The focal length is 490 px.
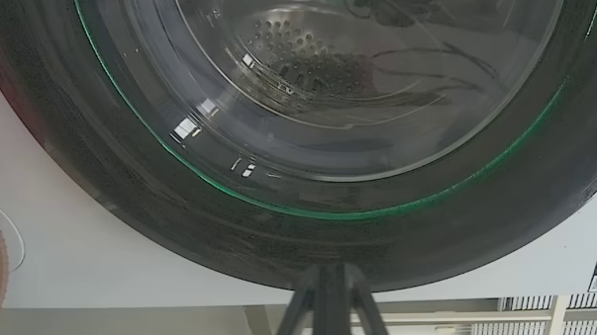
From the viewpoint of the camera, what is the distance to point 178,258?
1.534ft

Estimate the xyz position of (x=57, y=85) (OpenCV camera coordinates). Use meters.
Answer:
(-0.186, -0.062, 0.393)

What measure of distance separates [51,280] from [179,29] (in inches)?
11.42

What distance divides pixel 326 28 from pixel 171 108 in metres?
0.150

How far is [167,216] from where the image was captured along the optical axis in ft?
1.390

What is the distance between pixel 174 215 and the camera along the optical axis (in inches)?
16.73

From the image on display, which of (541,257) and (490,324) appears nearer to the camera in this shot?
(541,257)

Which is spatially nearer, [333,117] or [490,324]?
[333,117]

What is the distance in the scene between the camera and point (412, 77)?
41.8cm

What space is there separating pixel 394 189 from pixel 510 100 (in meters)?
0.121

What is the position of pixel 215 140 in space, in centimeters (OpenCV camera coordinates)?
(-7.5, -2.3, 44.7)

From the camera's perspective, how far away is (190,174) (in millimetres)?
432

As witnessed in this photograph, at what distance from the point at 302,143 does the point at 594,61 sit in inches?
9.53

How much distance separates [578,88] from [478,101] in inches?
2.93

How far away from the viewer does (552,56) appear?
1.168 feet

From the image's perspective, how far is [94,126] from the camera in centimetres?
40.3

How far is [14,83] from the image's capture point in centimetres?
39.3

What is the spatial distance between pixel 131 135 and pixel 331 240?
19.2 centimetres

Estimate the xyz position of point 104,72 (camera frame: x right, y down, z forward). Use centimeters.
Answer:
(-15.2, -7.4, 39.9)

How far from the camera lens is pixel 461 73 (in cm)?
39.4
